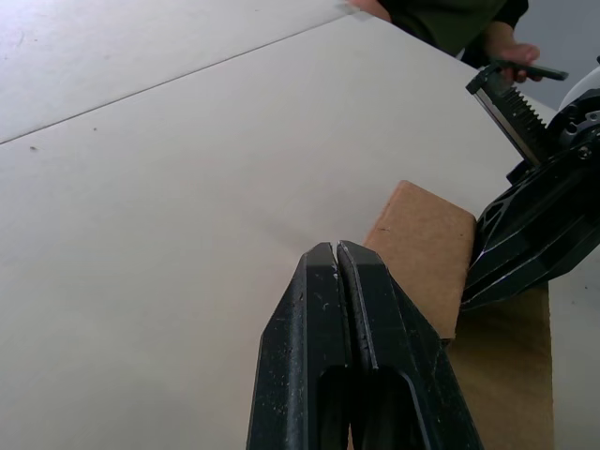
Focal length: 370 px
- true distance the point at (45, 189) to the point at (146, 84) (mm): 128
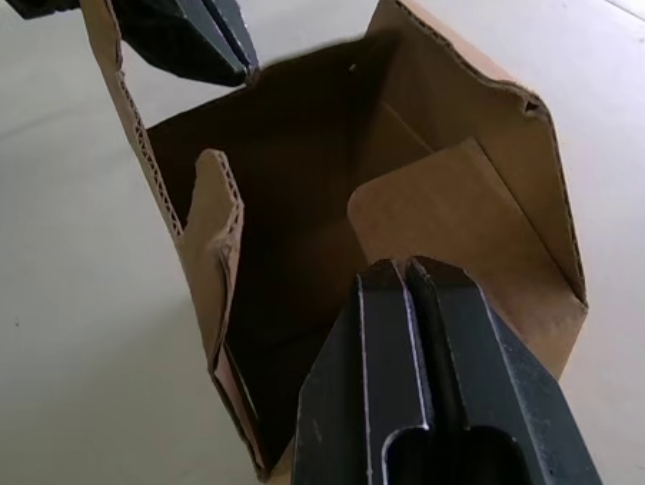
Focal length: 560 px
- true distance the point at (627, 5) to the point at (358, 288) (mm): 274
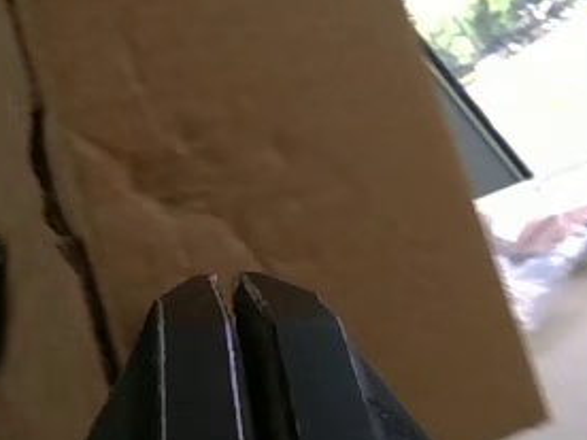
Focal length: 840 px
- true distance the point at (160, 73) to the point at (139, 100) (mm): 5
